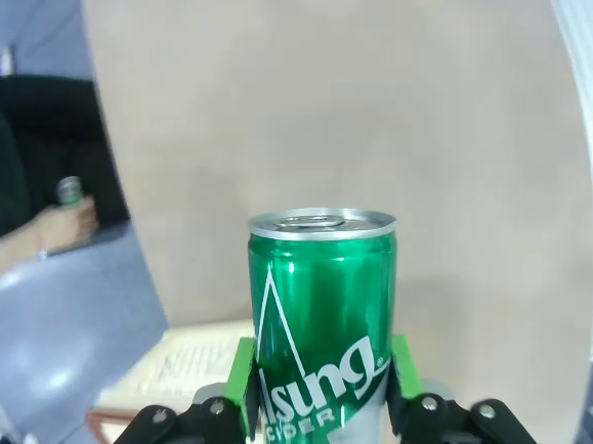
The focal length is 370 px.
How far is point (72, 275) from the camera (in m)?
1.534
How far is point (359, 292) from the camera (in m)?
0.109
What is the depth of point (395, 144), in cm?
38.6
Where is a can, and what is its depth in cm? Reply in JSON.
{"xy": [323, 263], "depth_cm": 10.6}
